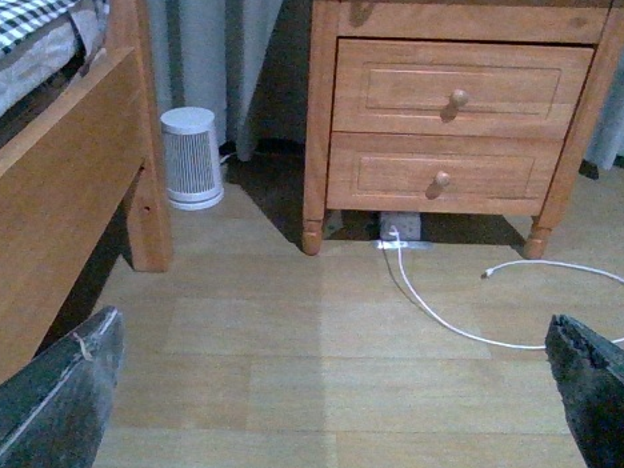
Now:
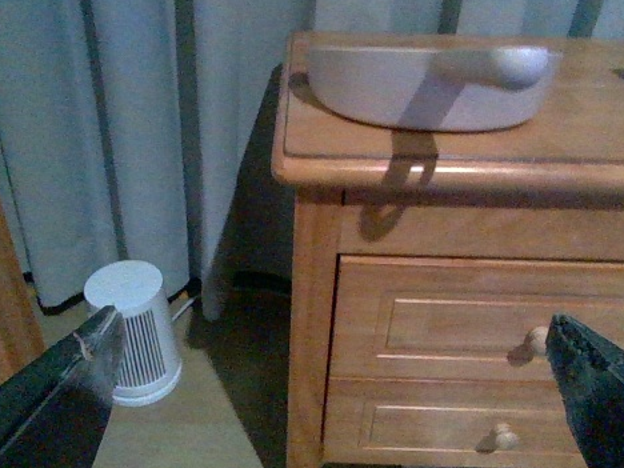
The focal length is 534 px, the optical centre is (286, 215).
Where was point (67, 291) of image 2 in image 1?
hidden
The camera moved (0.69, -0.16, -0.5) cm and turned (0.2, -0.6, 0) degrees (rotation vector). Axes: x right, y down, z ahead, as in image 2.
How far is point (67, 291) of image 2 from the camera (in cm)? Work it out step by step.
Same point in image 1: hidden, so can't triangulate
Depth ≈ 94.6 cm
